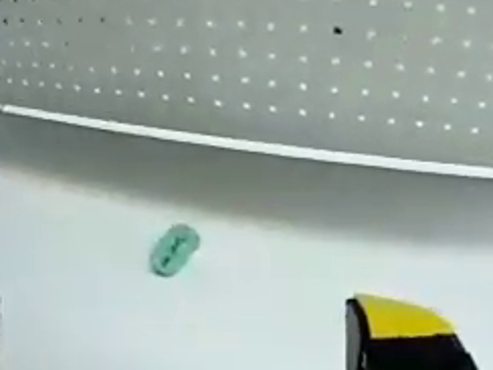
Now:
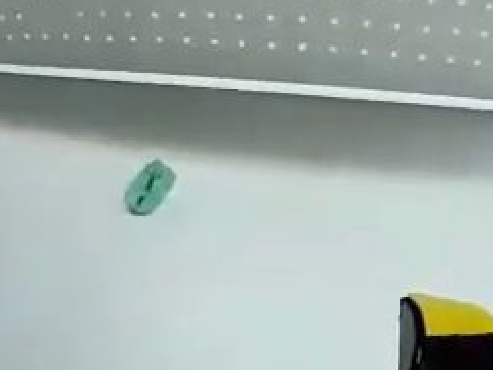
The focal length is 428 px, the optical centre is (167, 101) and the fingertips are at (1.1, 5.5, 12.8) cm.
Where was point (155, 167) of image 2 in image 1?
[181, 231]
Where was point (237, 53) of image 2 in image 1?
[266, 118]
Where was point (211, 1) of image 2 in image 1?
[244, 66]
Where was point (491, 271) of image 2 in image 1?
out of view
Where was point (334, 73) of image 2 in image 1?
[357, 141]
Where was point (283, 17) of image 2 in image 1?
[315, 85]
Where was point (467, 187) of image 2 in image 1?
[481, 254]
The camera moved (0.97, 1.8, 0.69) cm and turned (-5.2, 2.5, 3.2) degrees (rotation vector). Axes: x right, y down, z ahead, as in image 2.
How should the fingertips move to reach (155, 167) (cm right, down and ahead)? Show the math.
Match in image 1: (181, 231)
Lens distortion: too large to triangulate
Depth by eye ≈ 31.8 cm
Right of the camera = (x − centre x) × depth ÷ focal length = (155 − 167) × 31.8 ÷ 428 = -0.9 cm
Down from the camera = (y − centre y) × depth ÷ focal length = (167 − 101) × 31.8 ÷ 428 = 4.9 cm
Offset = (right, down, depth) − fingertips = (-0.9, 4.9, 31.8) − (1.1, 5.5, 12.8) = (-2.0, -0.6, 19.0) cm
Between the fingers? no
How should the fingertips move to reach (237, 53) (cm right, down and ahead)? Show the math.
Match in image 1: (266, 118)
Lens distortion: small
Corrected for the turn = (266, 118) rotated by (5.2, -2.5, -3.2) degrees = (246, 74)
Disparity in y = 74 − 53 = 21 px
Pixels from centre = 74 − 101 = -27 px
Depth = (focal length × move down − pixels from centre × move ahead) ÷ disparity = (428 × 1.8 − (-27) × 0.69) ÷ 21 = (770.4 − (-18.63)) ÷ 21 = 789.03 ÷ 21 = 37.6 cm
Right of the camera = (x − centre x) × depth ÷ focal length = (237 − 167) × 37.6 ÷ 428 = 6.1 cm
Down from the camera = (y − centre y) × depth ÷ focal length = (53 − 101) × 37.6 ÷ 428 = -4.2 cm
Offset = (right, down, depth) − fingertips = (6.1, -4.2, 37.6) − (1.1, 5.5, 12.8) = (5.0, -9.7, 24.8) cm
Between the fingers? no
